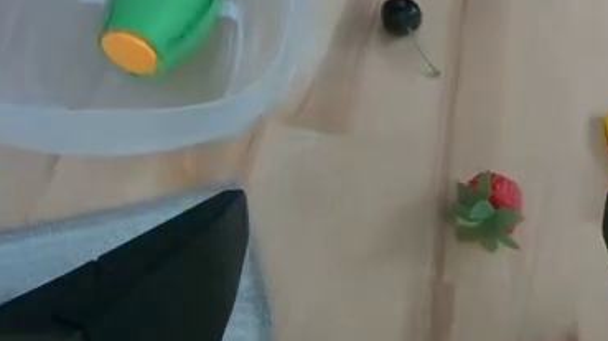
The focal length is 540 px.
please estimate depth for the spot at (486,300)
Use millimetres. A rough figure will do.
approximately 256 millimeters
dist the spot at (256,132) to the small dark ball at (401,14), in millimetres? A rough figure will do.
approximately 110 millimeters
I'd like to know the distance between the spot at (432,239) and the spot at (587,126). Use millimetres. A rough figure will do.
approximately 126 millimeters
depth from camera for the small dark ball at (401,14)
Use millimetres. A rough figure will do.
approximately 307 millimeters
From this vantage point, how far off is the spot at (432,239), in millimetres? A rough figure will do.
approximately 268 millimeters
Calculate the distance from the spot at (493,262) to the spot at (458,280). Use millimetres. A rough figure will do.
approximately 21 millimeters
how about the spot at (256,132), is it farther than 200 millimeters from the camera
yes
How far back from the lens is the spot at (458,280), in millimetres? A rough figure will do.
approximately 260 millimeters
